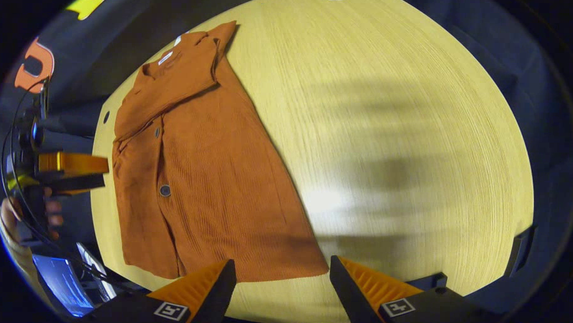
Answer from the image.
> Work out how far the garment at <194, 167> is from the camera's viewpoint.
I'd estimate 28.0 centimeters.
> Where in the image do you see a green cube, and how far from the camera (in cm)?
I can't tell, because I don't see any green cube.
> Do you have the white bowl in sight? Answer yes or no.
No.
